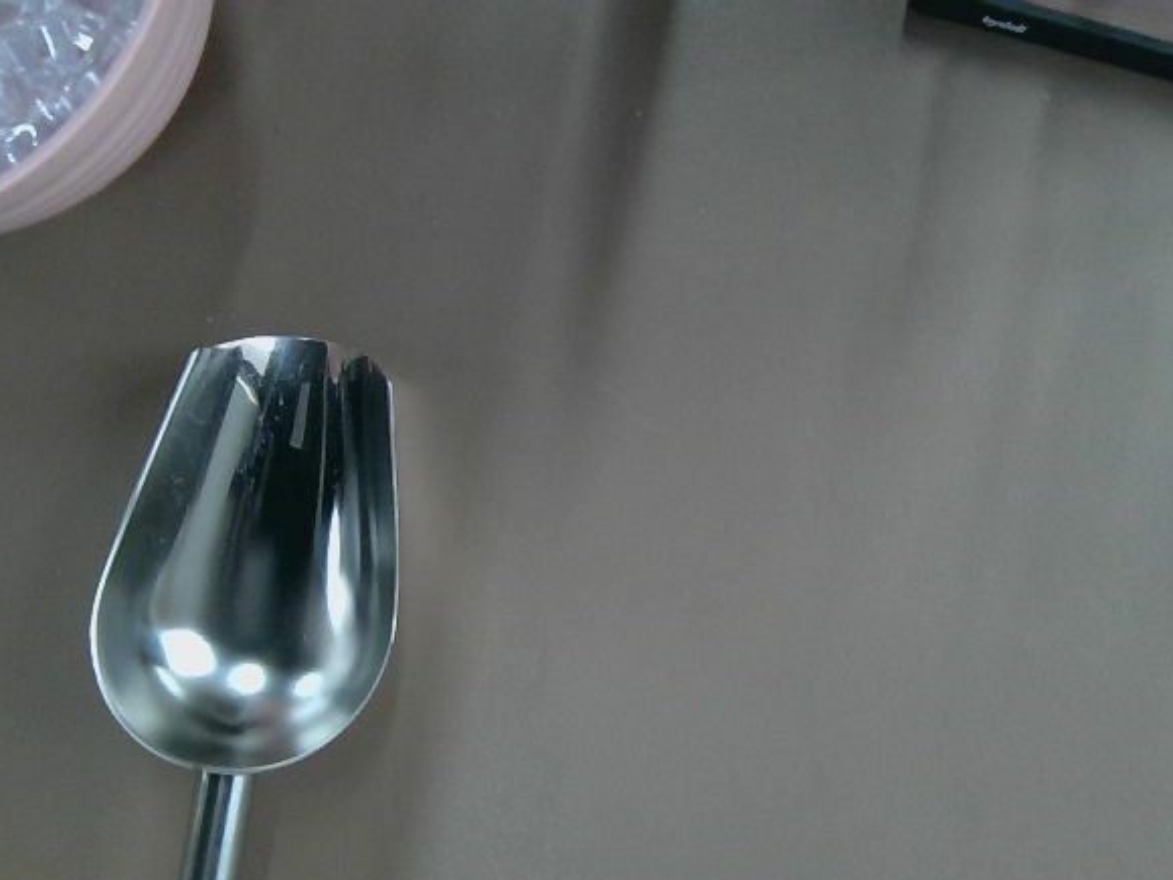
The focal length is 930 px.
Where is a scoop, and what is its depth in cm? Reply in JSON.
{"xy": [253, 609], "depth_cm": 31.3}
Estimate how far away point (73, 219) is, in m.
0.334
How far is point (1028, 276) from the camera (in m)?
0.338
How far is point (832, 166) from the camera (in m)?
0.337
